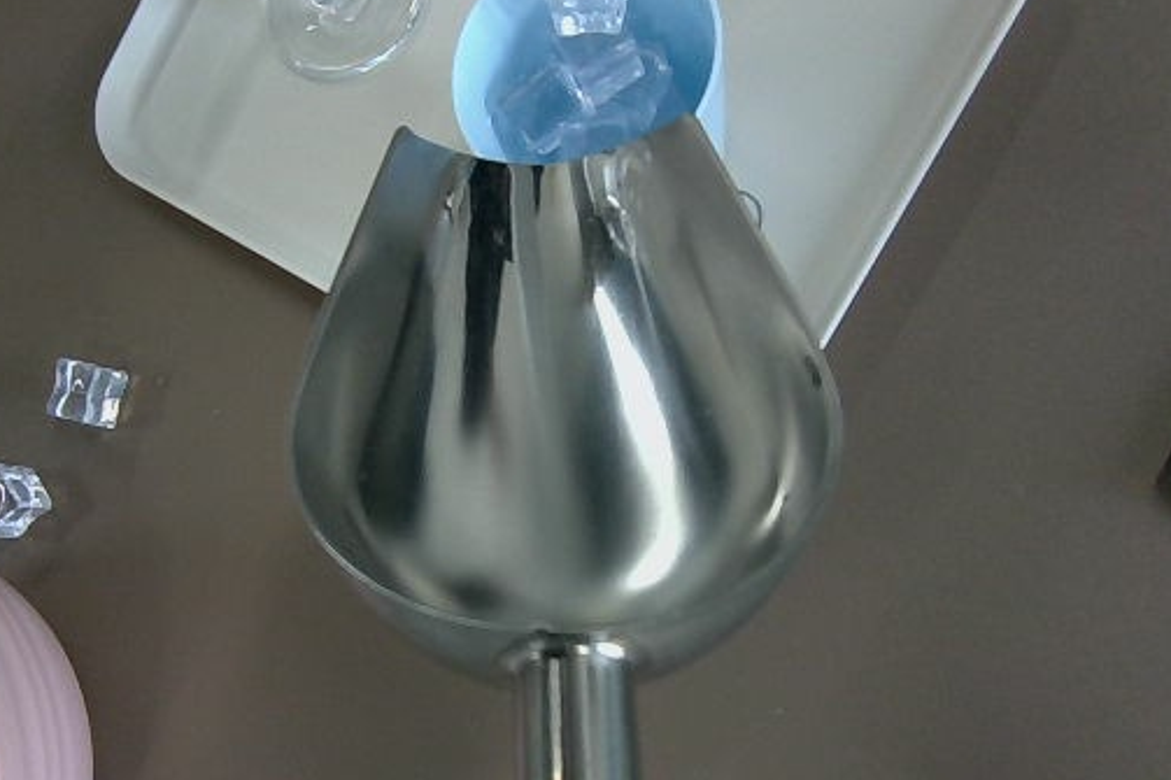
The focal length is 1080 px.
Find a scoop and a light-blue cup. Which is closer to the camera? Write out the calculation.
Scoop: at (569, 413), depth ~ 15.0 cm
Light-blue cup: at (506, 38), depth ~ 31.3 cm
Comparison: 15.0 < 31.3
Closer to the camera: scoop
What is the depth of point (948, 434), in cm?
33.4
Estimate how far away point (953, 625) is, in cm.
32.9
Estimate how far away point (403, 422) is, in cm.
15.9
